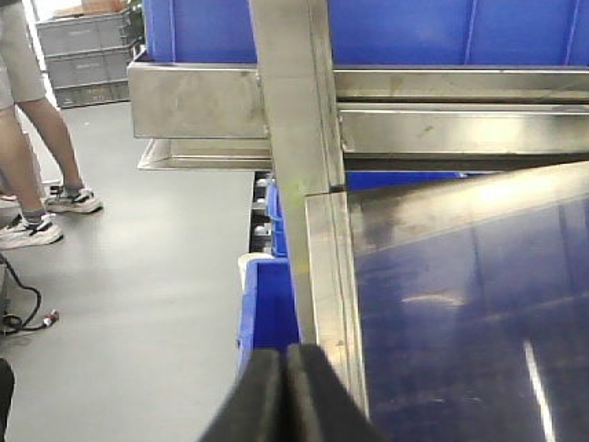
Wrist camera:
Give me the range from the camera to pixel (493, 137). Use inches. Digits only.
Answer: 24.5
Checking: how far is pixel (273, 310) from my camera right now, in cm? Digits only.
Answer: 113.0
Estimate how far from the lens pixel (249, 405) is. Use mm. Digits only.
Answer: 95
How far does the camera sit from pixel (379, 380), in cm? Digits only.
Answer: 36.5
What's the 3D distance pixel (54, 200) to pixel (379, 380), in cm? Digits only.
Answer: 256.3
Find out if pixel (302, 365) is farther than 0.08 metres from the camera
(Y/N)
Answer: Y.
